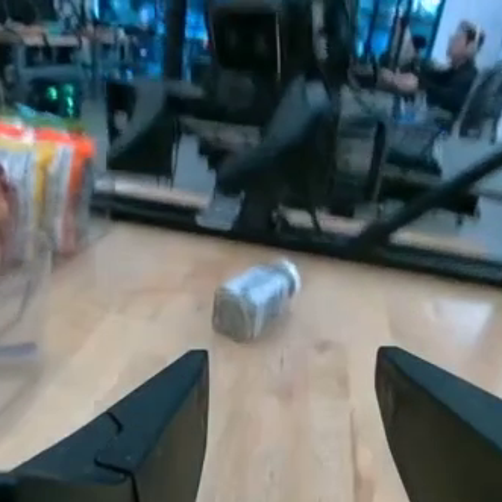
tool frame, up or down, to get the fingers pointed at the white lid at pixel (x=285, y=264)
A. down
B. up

A

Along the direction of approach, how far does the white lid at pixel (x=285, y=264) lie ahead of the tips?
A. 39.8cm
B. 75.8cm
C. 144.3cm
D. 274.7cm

A

